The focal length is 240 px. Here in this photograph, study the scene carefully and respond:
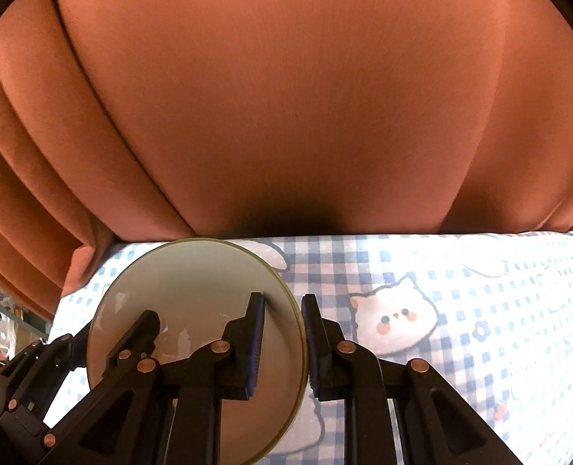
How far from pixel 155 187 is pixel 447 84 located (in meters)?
0.30

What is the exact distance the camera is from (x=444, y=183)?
0.22m

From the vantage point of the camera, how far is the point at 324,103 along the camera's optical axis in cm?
16.6

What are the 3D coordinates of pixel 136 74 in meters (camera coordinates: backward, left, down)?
(-0.129, 0.116, -0.125)

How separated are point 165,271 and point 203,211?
0.15m

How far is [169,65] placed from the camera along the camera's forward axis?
0.428 feet

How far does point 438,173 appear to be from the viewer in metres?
0.21

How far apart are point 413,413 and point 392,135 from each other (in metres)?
0.20

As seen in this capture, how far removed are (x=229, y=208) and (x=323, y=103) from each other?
0.15 metres

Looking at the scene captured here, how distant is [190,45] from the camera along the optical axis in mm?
121

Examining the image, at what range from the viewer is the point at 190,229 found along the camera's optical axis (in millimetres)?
302

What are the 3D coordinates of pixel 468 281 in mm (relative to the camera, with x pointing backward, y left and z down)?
(-239, -236, 60)

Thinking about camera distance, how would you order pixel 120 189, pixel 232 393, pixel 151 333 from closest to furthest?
pixel 232 393 → pixel 151 333 → pixel 120 189

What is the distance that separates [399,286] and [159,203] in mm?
293

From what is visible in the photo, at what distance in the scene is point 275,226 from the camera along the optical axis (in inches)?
11.59

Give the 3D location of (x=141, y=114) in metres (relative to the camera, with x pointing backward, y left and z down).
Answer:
(-0.159, 0.123, -0.103)

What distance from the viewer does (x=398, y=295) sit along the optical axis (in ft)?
0.80

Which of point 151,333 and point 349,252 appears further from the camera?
point 349,252

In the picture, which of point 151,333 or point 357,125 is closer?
point 151,333

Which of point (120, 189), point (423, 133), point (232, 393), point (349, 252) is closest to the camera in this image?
point (232, 393)

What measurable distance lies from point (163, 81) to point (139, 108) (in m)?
0.03

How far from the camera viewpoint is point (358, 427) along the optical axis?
0.04 metres

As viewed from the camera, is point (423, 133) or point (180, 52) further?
point (423, 133)
